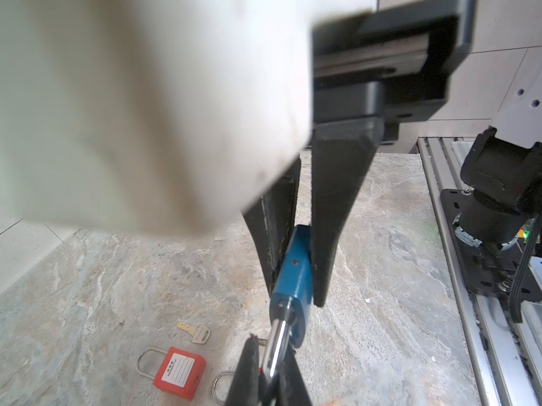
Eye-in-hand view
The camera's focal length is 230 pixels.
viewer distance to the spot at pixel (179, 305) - 33 cm
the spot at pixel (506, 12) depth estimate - 45 cm
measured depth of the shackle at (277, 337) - 8 cm
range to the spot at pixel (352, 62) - 7 cm
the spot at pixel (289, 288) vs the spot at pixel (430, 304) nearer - The spot at pixel (289, 288)
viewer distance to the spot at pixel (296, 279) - 9 cm
